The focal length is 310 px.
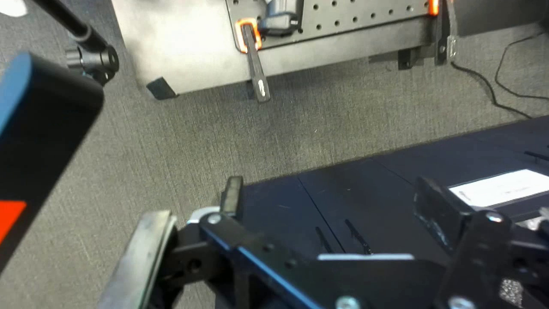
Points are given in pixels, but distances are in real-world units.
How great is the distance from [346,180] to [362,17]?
2.568ft

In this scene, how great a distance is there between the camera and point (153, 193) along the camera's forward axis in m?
1.35

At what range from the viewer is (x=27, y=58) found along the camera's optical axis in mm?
130

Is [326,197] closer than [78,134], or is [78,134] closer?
[78,134]

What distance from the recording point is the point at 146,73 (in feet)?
1.39

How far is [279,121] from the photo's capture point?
1.32 meters

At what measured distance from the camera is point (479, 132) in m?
1.35

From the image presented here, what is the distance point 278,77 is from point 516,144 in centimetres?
91.3

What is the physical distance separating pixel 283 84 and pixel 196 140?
427mm

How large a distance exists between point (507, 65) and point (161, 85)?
1.52 meters

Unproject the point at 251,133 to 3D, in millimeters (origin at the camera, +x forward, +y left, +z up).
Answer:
(1327, 96, 91)

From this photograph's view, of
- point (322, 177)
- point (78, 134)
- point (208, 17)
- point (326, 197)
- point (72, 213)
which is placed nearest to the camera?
point (78, 134)

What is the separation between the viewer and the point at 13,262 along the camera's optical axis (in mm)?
1350

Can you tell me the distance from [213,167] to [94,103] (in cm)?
121.6

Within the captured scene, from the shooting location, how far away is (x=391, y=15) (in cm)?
43.6

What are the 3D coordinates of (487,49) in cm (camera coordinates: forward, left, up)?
(133.4, -90.1, 44.8)

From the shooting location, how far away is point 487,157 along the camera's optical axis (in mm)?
1086

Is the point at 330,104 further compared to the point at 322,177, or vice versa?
the point at 330,104

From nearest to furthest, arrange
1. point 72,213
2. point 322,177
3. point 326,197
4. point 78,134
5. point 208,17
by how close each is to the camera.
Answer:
1. point 78,134
2. point 208,17
3. point 326,197
4. point 322,177
5. point 72,213

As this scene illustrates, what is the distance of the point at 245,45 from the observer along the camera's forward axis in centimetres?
41.7

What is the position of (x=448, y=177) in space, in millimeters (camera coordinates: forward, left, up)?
(1009, -557, -72)

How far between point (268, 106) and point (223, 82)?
870 millimetres
